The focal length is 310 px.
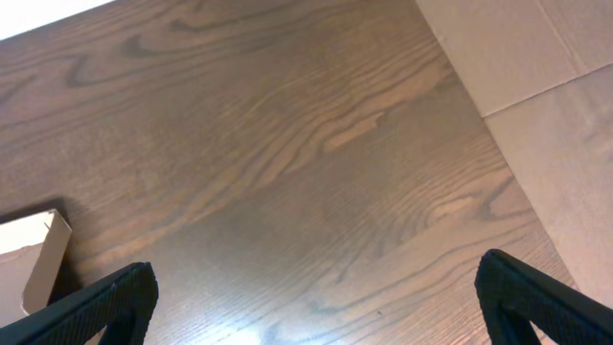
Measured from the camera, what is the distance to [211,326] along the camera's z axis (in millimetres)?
426

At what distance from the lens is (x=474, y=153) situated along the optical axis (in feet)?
1.715

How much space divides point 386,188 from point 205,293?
309mm

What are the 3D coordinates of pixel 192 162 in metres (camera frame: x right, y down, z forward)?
(-0.161, -0.013, 0.451)

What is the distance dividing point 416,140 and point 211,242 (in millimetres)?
357

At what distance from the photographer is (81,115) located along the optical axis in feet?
1.436

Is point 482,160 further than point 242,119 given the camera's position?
Yes

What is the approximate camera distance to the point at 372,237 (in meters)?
0.476

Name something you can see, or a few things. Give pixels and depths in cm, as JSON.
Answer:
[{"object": "container", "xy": [34, 264], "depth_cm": 34.4}]

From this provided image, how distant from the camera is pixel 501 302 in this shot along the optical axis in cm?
7.1

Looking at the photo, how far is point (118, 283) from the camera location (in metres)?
0.073

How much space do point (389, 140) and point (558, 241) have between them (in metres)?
0.346

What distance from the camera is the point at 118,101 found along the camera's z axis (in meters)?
0.448

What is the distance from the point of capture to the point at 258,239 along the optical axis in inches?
17.74

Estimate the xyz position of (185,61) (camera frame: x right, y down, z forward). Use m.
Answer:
(-0.180, -0.166, 0.470)

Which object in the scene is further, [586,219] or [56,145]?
[586,219]

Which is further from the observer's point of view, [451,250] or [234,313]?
[451,250]

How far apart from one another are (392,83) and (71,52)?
0.491 metres
